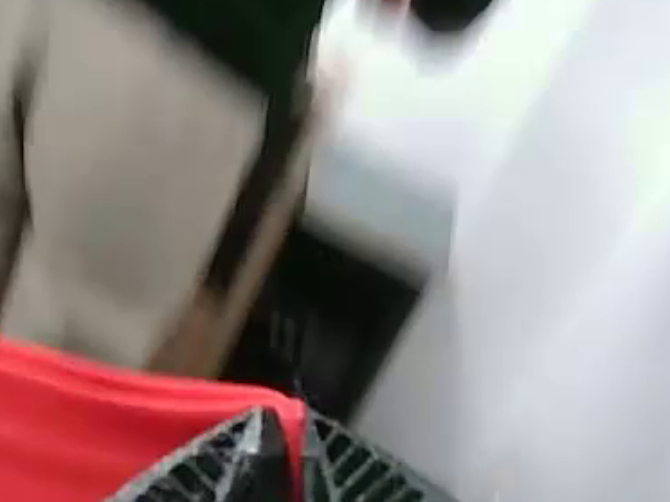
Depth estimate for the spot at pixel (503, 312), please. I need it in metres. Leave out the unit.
1.357
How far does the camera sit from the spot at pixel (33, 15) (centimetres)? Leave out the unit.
58.3
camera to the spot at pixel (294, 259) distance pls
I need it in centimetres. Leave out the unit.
131.3
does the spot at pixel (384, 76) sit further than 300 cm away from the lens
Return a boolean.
False
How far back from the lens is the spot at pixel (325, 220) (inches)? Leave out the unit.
50.5
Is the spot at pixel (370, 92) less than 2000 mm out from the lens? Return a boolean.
True
